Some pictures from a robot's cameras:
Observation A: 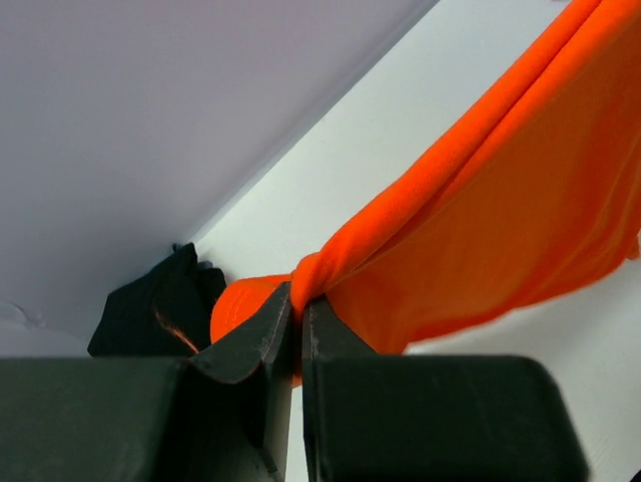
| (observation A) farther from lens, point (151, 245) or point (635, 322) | point (151, 245) |
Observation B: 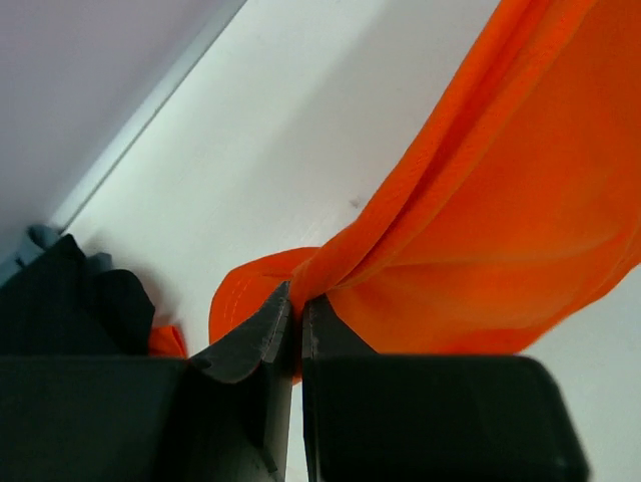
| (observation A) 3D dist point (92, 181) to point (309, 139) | 40.0 cm |
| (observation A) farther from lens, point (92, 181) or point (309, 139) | point (309, 139) |
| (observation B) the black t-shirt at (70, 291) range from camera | 38.7 cm |
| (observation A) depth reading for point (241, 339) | 9.0 cm |
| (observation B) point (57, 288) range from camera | 39.0 cm |
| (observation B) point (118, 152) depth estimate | 47.8 cm |
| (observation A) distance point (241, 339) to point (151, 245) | 69.4 cm |
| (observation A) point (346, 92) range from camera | 79.7 cm |
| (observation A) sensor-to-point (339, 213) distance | 69.1 cm |
